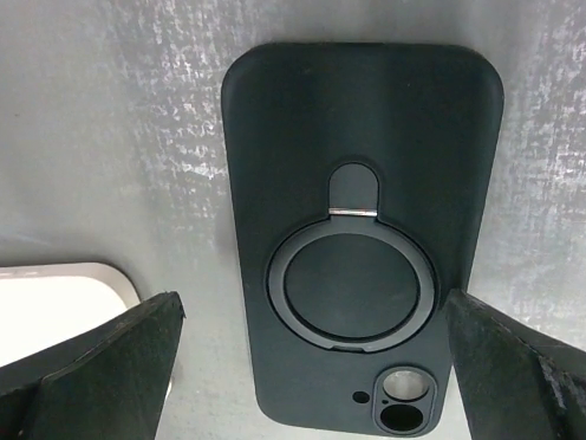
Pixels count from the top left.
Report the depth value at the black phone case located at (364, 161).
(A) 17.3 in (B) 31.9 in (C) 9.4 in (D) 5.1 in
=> D
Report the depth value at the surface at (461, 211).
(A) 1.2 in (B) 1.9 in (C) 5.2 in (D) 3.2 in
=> C
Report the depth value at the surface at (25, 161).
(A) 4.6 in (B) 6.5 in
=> B
